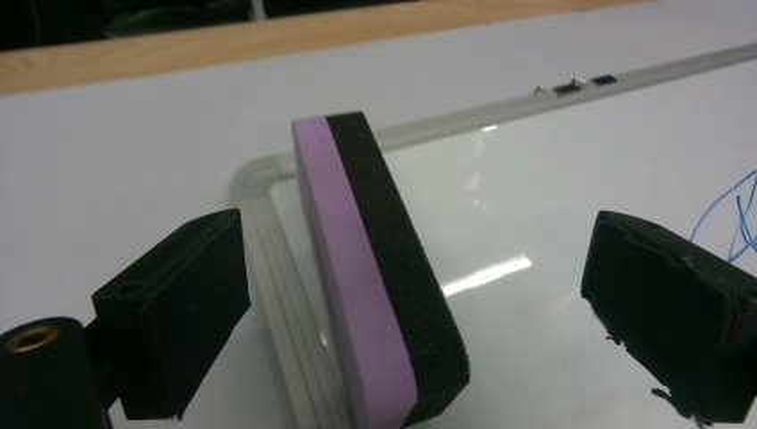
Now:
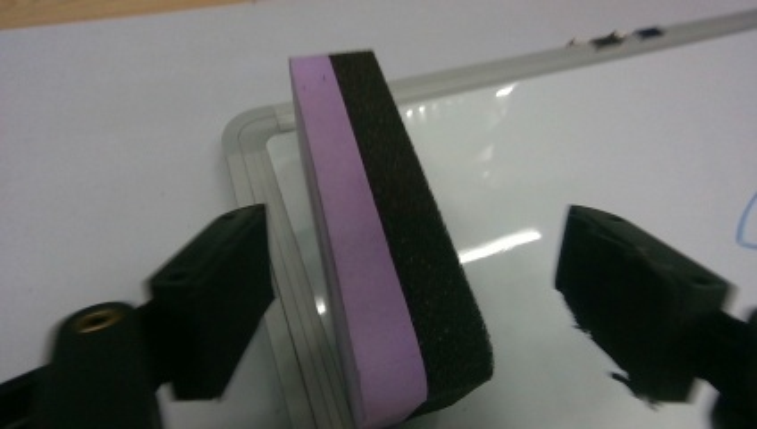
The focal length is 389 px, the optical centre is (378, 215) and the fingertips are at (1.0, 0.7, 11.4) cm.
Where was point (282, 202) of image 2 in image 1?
[286, 241]
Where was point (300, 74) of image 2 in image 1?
[302, 134]
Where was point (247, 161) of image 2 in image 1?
[253, 206]
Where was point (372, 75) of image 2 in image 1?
[363, 133]
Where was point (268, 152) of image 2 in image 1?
[272, 197]
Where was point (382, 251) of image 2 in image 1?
[376, 282]
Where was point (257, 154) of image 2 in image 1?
[262, 199]
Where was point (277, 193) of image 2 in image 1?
[281, 234]
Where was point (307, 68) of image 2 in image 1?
[308, 129]
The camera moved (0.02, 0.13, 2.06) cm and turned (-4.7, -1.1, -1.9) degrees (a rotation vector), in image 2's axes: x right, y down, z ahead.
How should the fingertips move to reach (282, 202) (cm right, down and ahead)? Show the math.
In image 1: (286, 241)
Lens distortion: small, but there's too little parallax to triangulate reliably
Depth by eye ≈ 15.3 cm
Right of the camera = (x - centre x) * depth / focal length = (282 - 378) * 15.3 / 389 = -3.8 cm
Down from the camera = (y - centre y) * depth / focal length = (202 - 215) * 15.3 / 389 = -0.5 cm
Offset = (right, down, depth) - fingertips = (-3.8, -0.5, 15.3) - (1.0, 0.7, 11.4) = (-4.8, -1.2, 3.9) cm
Between the fingers? no
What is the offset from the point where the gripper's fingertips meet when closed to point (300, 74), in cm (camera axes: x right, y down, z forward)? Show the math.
In image 1: (302, 134)
Lens distortion: small
With the camera's turn undone = (302, 134) rotated by (4.7, 1.1, 1.9) degrees = (312, 98)
Shift in y = 98 - 74 = 24 px
Pixels from centre = 98 - 215 = -117 px
Depth = (focal length * move down - pixels from centre * move ahead) / shift = (389 * 0.13 - (-117) * 2.06) / 24 = (50.57 - (-241.02)) / 24 = 291.59 / 24 = 12.1 cm
Right of the camera = (x - centre x) * depth / focal length = (300 - 378) * 12.1 / 389 = -2.4 cm
Down from the camera = (y - centre y) * depth / focal length = (74 - 215) * 12.1 / 389 = -4.4 cm
Offset = (right, down, depth) - fingertips = (-2.4, -4.4, 12.1) - (1.0, 0.7, 11.4) = (-3.4, -5.1, 0.7) cm
Between the fingers? no
